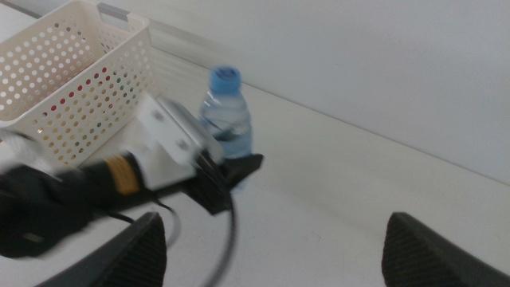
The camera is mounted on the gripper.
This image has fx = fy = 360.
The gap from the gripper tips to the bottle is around 9.7 inches.
